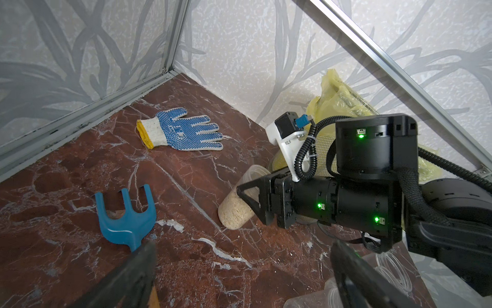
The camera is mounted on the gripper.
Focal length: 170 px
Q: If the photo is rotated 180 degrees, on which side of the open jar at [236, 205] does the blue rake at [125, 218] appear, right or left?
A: right
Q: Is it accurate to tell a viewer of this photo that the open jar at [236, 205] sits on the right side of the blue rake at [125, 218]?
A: yes
